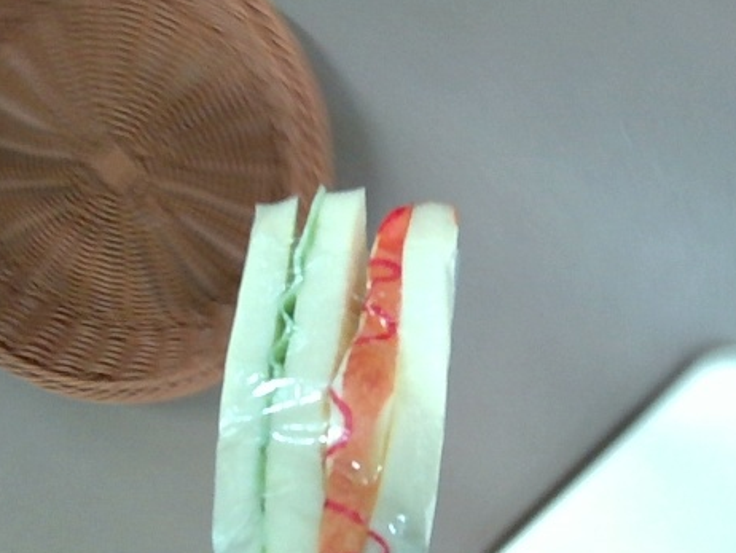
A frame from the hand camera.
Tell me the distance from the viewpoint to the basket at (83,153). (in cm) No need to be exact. 42 centimetres
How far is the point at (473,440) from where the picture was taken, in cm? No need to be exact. 44 centimetres
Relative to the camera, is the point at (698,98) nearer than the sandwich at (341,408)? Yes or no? No
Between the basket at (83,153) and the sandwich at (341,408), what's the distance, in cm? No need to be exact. 37 centimetres
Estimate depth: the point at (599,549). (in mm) 438 millimetres
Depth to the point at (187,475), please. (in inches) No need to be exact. 19 inches
